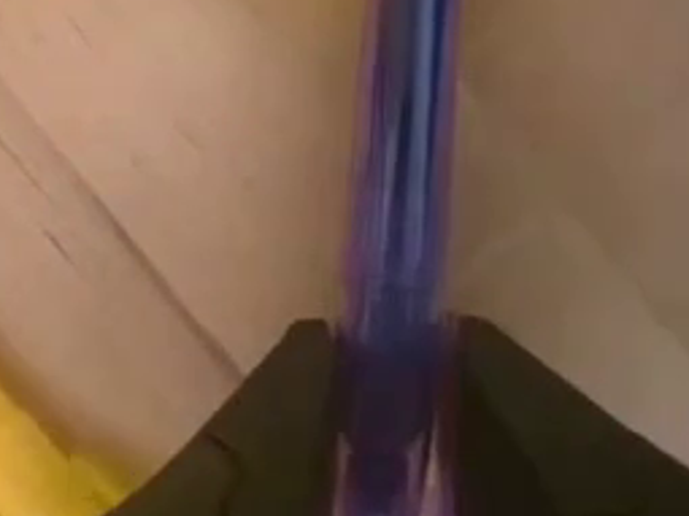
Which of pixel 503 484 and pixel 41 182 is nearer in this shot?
pixel 503 484

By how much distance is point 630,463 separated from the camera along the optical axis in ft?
0.234

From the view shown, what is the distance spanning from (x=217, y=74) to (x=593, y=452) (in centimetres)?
6.6

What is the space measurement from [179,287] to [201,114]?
2.4 centimetres

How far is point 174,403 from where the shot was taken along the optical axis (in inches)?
4.78

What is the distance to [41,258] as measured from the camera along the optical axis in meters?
0.119

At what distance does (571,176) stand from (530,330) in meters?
0.020

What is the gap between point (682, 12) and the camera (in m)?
0.105

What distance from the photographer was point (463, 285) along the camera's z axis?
0.375ft

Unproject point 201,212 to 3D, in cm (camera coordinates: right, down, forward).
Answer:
(-1.9, -0.6, 11.5)

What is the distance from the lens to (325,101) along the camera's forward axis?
11.1 cm

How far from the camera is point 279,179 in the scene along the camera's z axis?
0.114m

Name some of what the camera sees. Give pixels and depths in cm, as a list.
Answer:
- purple marker [398, 125]: 10.0 cm

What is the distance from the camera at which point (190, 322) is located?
0.119 metres

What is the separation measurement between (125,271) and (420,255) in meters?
0.042

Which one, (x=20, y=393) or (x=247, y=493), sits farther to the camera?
(x=20, y=393)

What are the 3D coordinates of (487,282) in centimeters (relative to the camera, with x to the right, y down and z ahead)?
(1.8, 0.3, 11.4)
